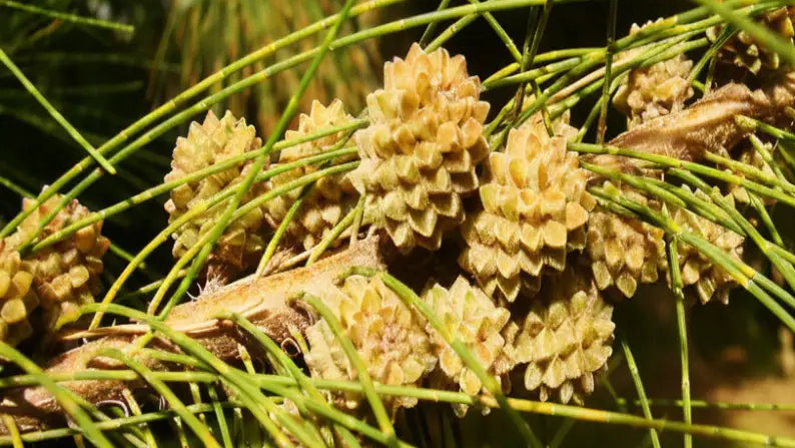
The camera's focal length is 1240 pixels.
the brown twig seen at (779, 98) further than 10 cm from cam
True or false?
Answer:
True.
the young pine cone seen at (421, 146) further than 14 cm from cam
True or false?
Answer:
False.
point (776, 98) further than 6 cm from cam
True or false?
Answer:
True.
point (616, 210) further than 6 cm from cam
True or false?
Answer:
True.
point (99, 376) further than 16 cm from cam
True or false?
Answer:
False.
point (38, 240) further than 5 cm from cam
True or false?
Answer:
True.
